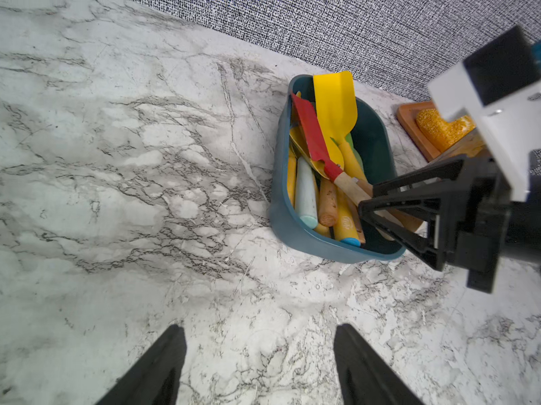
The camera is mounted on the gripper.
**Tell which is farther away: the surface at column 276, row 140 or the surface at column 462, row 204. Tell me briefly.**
The surface at column 276, row 140.

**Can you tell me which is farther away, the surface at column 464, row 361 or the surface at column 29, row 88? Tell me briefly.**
The surface at column 464, row 361 is the more distant one.

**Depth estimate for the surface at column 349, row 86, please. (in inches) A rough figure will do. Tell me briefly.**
It's 12 inches away.

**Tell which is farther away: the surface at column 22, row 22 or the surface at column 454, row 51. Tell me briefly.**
That's the surface at column 454, row 51.

